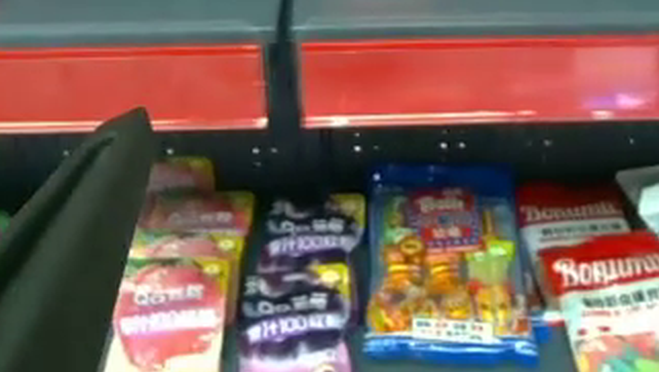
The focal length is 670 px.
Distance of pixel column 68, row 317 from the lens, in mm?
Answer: 93 millimeters.
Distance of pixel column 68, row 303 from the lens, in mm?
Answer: 94 millimeters.
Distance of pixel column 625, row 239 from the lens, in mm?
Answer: 672 millimeters.
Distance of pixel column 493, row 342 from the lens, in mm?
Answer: 617 millimeters.
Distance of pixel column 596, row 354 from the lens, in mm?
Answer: 620 millimeters.
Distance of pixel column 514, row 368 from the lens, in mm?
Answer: 625 millimeters.
